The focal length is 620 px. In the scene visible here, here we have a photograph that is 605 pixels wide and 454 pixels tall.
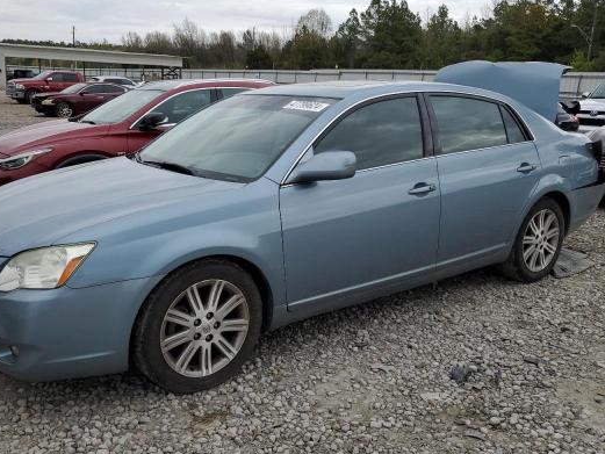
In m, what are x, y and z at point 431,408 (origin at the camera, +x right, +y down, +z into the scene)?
(0.67, 0.95, 3.27)

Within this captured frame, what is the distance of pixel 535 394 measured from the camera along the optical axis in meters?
3.42

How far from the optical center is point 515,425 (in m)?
3.12

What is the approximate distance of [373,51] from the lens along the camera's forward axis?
254 feet

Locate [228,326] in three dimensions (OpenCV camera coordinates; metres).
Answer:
(-0.40, 0.54, 3.34)

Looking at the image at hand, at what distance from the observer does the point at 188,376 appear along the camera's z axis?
3.22 metres

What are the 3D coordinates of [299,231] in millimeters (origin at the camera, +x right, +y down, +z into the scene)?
(-20, 26, 3482)

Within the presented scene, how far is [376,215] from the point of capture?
3.81 m

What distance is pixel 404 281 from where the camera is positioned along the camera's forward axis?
4.14m

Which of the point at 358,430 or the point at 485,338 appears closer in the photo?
the point at 358,430

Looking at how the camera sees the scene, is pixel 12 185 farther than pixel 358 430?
Yes

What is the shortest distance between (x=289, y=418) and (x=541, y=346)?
185cm

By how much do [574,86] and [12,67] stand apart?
169 feet

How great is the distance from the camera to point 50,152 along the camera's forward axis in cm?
630

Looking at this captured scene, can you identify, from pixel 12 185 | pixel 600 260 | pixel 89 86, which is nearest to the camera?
pixel 12 185

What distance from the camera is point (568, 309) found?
15.3ft

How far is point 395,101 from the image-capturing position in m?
4.20

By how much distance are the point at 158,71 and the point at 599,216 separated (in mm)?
66160

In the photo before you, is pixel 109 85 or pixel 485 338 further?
pixel 109 85

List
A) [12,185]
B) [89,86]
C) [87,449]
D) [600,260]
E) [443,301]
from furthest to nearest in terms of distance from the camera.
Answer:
[89,86] > [600,260] > [443,301] > [12,185] > [87,449]

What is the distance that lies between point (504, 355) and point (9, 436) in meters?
2.82

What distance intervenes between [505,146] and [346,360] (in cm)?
213

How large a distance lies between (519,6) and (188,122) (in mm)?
71117
